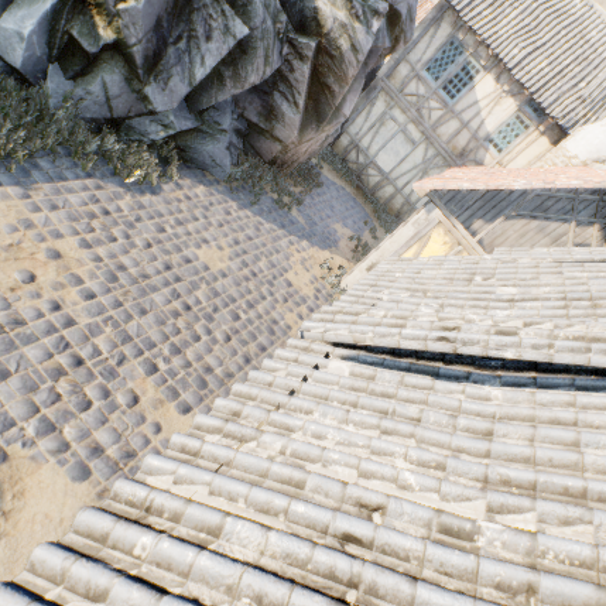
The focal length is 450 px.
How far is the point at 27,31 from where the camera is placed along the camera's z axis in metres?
7.29

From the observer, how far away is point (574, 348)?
2706 mm

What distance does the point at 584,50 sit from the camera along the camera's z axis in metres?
13.3

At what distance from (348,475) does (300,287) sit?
7.66 meters

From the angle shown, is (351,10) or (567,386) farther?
(351,10)

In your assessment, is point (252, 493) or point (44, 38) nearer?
point (252, 493)

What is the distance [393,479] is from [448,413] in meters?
0.72

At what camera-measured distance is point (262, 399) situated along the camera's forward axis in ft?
9.09

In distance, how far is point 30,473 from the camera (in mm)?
4600

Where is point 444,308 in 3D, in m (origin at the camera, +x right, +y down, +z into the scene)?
(1.30, 0.05, 4.05)

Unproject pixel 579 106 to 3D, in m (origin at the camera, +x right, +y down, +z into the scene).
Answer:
(8.19, -5.79, 12.82)

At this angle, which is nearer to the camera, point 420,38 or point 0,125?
point 0,125

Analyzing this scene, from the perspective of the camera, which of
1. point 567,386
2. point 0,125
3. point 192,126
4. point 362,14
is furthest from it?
point 362,14

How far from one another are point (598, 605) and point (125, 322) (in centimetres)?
601

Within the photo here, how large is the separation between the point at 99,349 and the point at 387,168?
12.4 meters

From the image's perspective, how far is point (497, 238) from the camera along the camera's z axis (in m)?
8.84

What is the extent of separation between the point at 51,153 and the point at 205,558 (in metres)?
7.53

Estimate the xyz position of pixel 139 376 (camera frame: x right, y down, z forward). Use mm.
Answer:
(-2102, 950, 5997)

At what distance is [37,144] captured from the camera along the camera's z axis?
23.2 ft

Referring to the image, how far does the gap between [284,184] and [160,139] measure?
388cm

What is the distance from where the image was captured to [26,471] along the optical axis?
4.59m

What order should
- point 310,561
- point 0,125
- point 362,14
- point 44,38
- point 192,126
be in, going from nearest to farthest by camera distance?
point 310,561 → point 0,125 → point 44,38 → point 192,126 → point 362,14

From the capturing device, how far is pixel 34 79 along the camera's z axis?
25.2 feet
